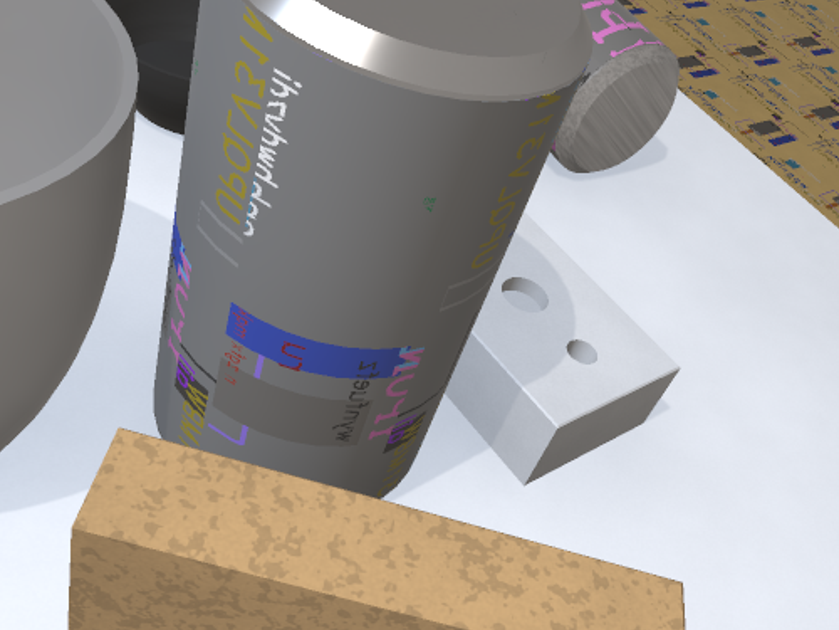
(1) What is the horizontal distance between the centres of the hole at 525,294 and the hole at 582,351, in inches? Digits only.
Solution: 0.9
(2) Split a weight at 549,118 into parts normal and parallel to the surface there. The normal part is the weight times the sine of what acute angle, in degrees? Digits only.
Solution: 2
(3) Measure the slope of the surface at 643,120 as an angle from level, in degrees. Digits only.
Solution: 90
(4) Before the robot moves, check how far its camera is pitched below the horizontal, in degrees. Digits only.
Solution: 42
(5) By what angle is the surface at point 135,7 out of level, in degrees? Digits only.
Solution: 69
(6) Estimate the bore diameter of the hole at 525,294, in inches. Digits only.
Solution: 0.5
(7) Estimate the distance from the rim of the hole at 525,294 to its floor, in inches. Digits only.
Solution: 0.2
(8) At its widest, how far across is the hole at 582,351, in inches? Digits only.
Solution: 0.3
